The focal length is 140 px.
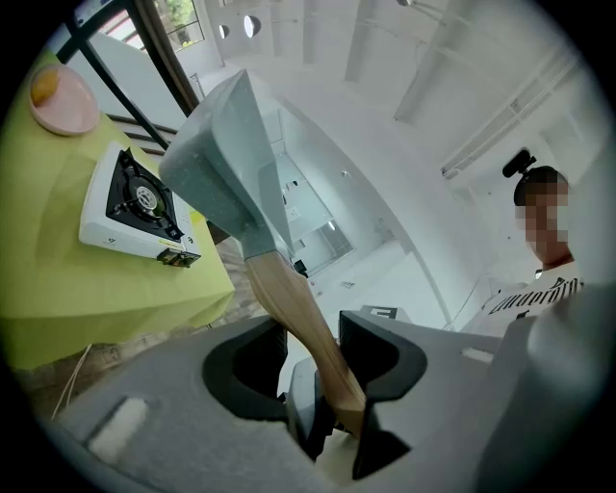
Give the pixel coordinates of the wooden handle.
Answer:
[290, 299]

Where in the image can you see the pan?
(226, 165)

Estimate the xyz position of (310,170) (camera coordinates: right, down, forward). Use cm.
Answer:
(0.1, -206.9, 375.2)

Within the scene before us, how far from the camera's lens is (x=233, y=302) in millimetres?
1893

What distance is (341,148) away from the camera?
1587mm

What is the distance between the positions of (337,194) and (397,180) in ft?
7.324

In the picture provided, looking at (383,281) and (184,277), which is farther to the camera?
(383,281)

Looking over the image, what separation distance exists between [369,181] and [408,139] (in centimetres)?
131.4

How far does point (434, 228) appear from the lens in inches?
56.94

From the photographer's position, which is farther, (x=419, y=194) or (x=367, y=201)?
(x=367, y=201)

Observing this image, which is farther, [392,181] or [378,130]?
[378,130]

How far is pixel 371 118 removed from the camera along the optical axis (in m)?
1.771

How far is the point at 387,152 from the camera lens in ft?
5.348

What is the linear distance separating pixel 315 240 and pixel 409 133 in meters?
5.612

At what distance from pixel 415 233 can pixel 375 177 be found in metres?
0.784

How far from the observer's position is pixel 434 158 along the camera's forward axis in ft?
5.496

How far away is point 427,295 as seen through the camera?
1346 millimetres

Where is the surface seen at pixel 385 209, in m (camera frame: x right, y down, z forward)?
(0.856, -0.414, 1.525)

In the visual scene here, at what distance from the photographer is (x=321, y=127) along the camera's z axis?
65.24 inches
